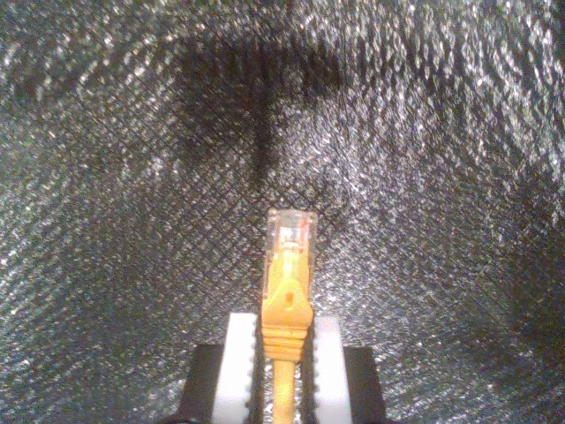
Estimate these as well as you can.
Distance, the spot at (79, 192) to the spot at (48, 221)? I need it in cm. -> Around 2.7 centimetres.
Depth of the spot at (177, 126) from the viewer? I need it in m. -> 0.338 metres, roughly.
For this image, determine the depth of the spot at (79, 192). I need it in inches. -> Estimated at 13.3 inches.
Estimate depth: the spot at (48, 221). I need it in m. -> 0.339 metres, roughly.
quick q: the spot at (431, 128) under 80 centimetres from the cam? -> yes
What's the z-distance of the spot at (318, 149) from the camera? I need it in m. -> Its depth is about 0.344 metres.
